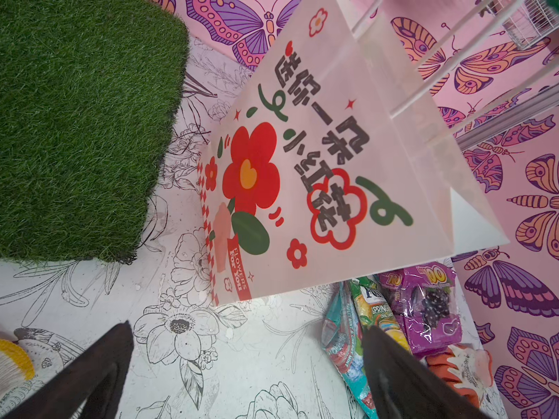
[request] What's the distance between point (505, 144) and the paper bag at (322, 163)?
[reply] 91.0 cm.
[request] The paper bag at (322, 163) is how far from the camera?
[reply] 17.4 cm.
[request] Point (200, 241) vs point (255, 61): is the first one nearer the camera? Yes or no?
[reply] Yes.
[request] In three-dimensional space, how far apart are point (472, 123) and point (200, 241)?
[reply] 91.4 cm.
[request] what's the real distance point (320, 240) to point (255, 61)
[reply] 53.5 cm.
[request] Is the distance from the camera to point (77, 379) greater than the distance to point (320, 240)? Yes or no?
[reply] No.
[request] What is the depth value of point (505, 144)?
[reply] 80.4 cm.
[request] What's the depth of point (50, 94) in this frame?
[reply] 25.9 cm.
